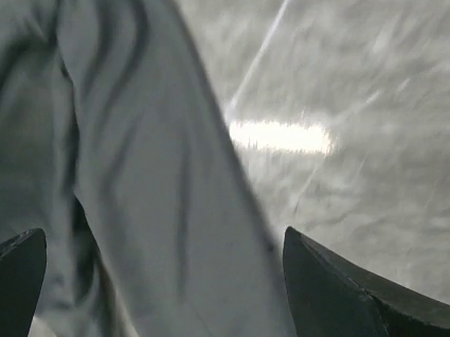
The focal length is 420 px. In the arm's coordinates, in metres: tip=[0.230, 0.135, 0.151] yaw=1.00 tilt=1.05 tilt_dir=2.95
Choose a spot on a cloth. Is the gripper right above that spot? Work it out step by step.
Cloth: at (103, 148)
Going straight down, the gripper lands at: (290, 228)
Offset right in the image ≈ -0.153 m
Offset up in the image ≈ 0.064 m
Image right, in the arm's axes = (cos(yaw), sin(yaw)) = (cos(1.00), sin(1.00)) = (0.540, 0.841)
Image up, in the arm's axes = (-sin(yaw), cos(yaw)) = (-0.841, 0.540)
Move = offset right × image right + offset up × image up = -0.153 × (0.540, 0.841) + 0.064 × (-0.841, 0.540) = (-0.136, -0.094) m
Goal = tip + move = (0.230, 0.135) + (-0.136, -0.094) = (0.094, 0.041) m
Distance to move = √((-0.136)² + (-0.094)²) = 0.165 m
Lined up (within 0.02 m)? 0.165 ≥ 0.02, so no
